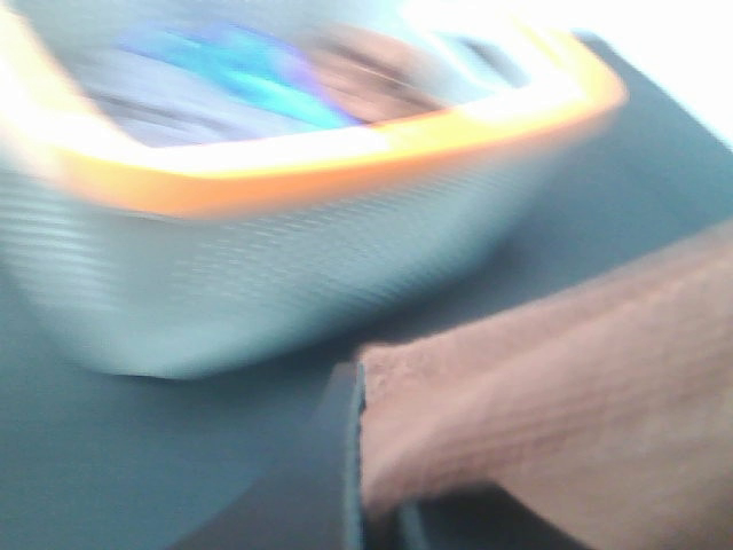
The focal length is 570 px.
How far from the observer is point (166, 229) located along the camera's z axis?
0.859 feet

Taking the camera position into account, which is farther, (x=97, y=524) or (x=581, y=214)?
(x=581, y=214)

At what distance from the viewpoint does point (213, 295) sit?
31.5cm

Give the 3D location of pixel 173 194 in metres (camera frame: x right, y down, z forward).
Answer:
(-0.081, -0.026, 0.242)

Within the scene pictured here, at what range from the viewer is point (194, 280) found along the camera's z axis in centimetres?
29.8

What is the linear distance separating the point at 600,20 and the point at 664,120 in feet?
0.82

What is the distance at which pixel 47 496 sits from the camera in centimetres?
31.6

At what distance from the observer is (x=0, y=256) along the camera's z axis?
0.41 m

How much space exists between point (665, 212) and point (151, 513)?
0.68 metres

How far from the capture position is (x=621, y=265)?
0.62 metres

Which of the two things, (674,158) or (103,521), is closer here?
(103,521)

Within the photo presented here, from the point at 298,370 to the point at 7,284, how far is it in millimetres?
206

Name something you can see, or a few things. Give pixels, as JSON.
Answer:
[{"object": "grey basket", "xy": [265, 297]}, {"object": "towel", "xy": [550, 385]}]

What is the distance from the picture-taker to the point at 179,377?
380mm

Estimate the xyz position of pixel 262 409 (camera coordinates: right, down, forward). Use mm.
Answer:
(-70, 104, 388)

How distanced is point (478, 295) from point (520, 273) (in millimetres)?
67

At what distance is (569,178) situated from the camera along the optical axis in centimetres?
71.9

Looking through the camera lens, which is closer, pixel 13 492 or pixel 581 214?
pixel 13 492
